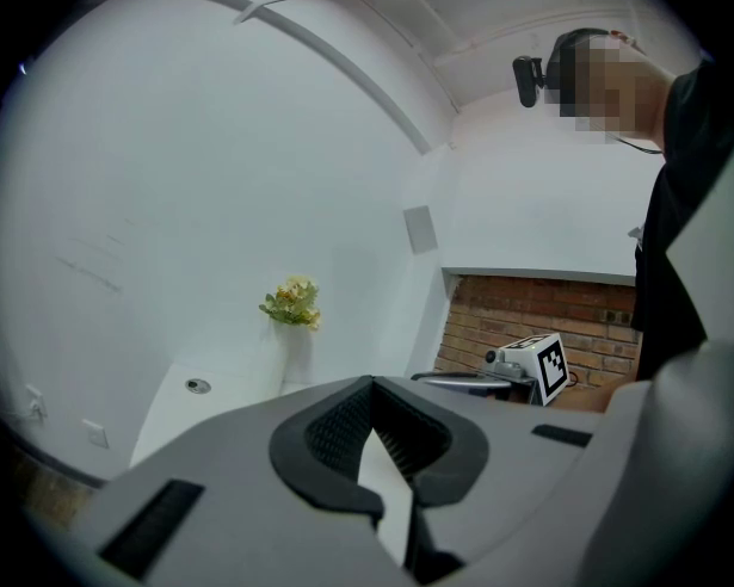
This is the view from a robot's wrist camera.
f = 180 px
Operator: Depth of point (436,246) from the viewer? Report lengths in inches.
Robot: 30.9 inches, roughly.
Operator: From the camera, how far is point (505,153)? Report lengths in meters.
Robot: The depth is 0.683 meters.
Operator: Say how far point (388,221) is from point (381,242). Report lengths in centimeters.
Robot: Roughly 11.3 centimeters.
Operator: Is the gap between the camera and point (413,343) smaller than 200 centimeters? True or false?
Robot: true
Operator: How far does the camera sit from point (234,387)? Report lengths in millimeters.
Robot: Estimated at 408 millimeters.
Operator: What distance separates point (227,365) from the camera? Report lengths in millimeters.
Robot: 437 millimeters from the camera.
